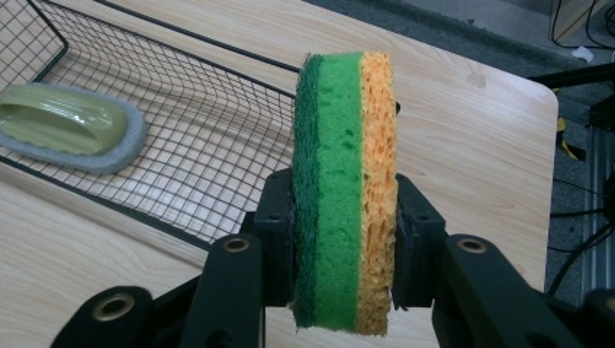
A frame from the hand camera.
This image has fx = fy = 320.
Guess how far the sponge located at (344,184) is from the lens. No need to be exact. Reply in plain English. -> 77 mm from the camera.
15 mm of clearance, enough for the sponge located at (344,184)? Write 1 for yes and 0 for no. -> 0
I'm curious how long the sponge located at (344,184) is. No need to be exact. Reply in plain English. -> About 73 mm, I think.
Find the distance between the basket located at (218,115) and the camera. No need to be exact. Reply in plain English. -> Maybe 344 mm.
